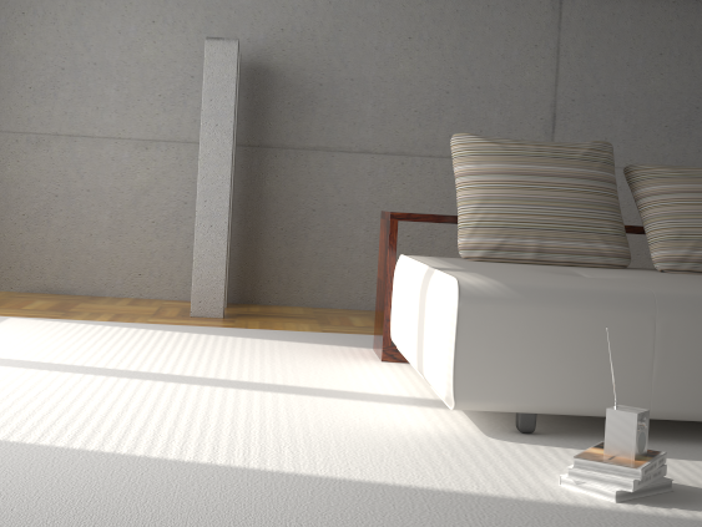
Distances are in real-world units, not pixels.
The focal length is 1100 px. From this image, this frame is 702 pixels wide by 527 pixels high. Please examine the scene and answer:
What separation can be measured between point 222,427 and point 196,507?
92cm

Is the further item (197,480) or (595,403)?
(595,403)

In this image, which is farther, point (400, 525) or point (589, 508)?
point (589, 508)

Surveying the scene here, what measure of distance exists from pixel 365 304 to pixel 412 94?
1495 millimetres

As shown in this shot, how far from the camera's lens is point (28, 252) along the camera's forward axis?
7465mm

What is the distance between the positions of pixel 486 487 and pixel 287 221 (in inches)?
185

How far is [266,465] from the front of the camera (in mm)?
3146

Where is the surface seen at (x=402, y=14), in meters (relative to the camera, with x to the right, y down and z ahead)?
(0.35, -1.72, 7.57)

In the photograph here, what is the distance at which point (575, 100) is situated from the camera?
7706 millimetres

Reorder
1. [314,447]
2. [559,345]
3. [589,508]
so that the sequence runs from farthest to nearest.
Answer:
1. [559,345]
2. [314,447]
3. [589,508]

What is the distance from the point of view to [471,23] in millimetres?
7610

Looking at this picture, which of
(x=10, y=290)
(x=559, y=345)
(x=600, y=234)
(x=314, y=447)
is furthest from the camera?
(x=10, y=290)

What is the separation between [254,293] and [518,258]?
9.85 feet

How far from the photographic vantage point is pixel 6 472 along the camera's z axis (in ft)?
9.46

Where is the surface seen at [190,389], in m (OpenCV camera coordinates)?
(-0.62, 0.48, 4.25)

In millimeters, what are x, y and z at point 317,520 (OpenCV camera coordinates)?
(-81, 611, 2652)

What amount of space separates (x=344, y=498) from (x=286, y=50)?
16.8ft

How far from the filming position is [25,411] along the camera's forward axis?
3.65m

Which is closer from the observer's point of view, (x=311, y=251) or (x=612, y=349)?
(x=612, y=349)

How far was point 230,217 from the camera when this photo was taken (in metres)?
7.21

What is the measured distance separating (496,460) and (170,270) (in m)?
4.52

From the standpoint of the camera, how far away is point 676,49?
7737 millimetres

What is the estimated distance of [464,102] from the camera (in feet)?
25.1
